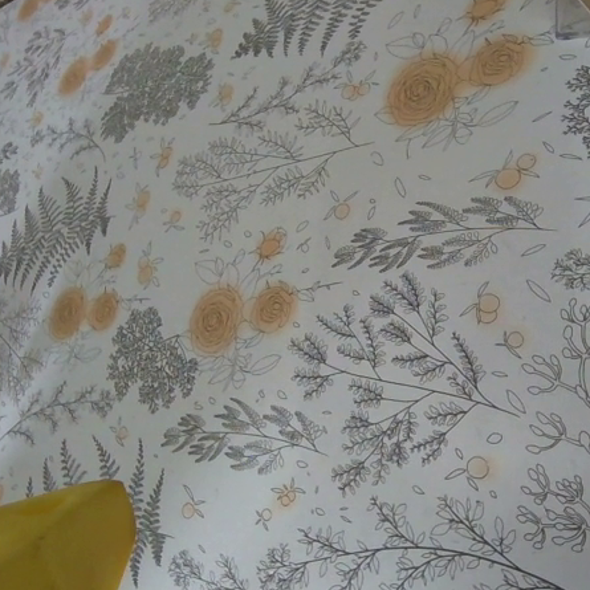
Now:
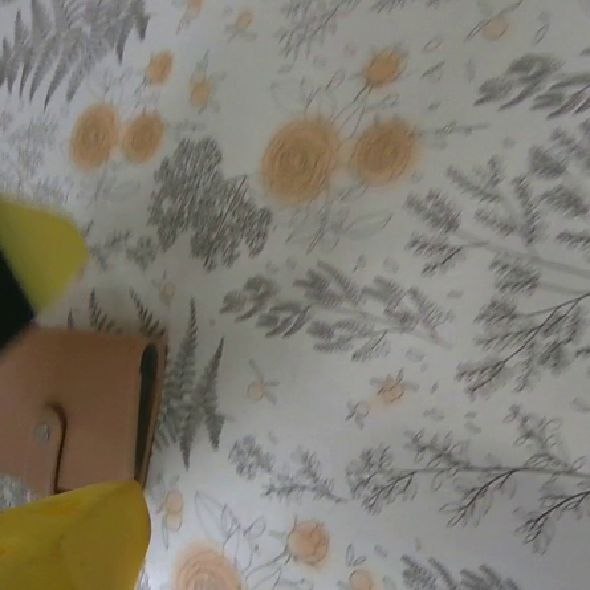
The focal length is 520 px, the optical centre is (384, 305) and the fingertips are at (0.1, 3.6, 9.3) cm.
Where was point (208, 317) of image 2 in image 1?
[152, 452]
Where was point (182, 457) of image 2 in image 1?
[132, 578]
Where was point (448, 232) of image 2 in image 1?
[319, 365]
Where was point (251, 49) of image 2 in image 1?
[180, 238]
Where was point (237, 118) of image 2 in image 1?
[172, 290]
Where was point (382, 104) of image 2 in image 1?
[271, 271]
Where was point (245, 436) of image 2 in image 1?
[181, 551]
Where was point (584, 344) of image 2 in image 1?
[416, 441]
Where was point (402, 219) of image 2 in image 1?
[288, 358]
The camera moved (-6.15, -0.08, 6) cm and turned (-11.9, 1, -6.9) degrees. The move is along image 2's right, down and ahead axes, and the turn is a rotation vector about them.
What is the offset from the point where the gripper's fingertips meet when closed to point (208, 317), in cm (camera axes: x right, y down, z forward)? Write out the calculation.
In image 1: (152, 452)
Lens distortion: small
With the camera's turn undone = (152, 452) rotated by (11.9, -1, 6.9) degrees = (139, 313)
Shift in x = 139 − 208 = -69 px
Pixels from centre = 139 − 384 = -245 px
Depth = (focal length × move right − pixels from centre × move ahead) / shift = (520 × (-6.15) − (-245) × 6) / (-69) = (-3198 − (-1470)) / (-69) = -1728 / (-69) = 25.0 cm
Right of the camera = (x − centre x) × depth / focal length = (208 − 384) × 25.0 / 520 = -8.5 cm
Down from the camera = (y − centre y) × depth / focal length = (317 − 305) × 25.0 / 520 = 0.6 cm
Offset = (right, down, depth) − fingertips = (-8.5, 0.6, 25.0) − (0.1, 3.6, 9.3) = (-8.6, -3.0, 15.7) cm
Would the fingertips close on that exact spot? no
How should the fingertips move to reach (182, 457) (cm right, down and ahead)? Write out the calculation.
In image 1: (132, 578)
Lens distortion: small
With the camera's turn undone = (132, 578) rotated by (11.9, -1, 6.9) degrees = (117, 425)
Shift in x = 117 − 182 = -65 px
Pixels from centre = 117 − 384 = -267 px
Depth = (focal length × move right − pixels from centre × move ahead) / shift = (520 × (-6.15) − (-267) × 6) / (-65) = (-3198 − (-1602)) / (-65) = -1596 / (-65) = 24.6 cm
Right of the camera = (x − centre x) × depth / focal length = (182 − 384) × 24.6 / 520 = -9.6 cm
Down from the camera = (y − centre y) × depth / focal length = (457 − 305) × 24.6 / 520 = 7.2 cm
Offset = (right, down, depth) − fingertips = (-9.6, 7.2, 24.6) − (0.1, 3.6, 9.3) = (-9.7, 3.6, 15.3) cm
Would the fingertips close on that exact spot? no
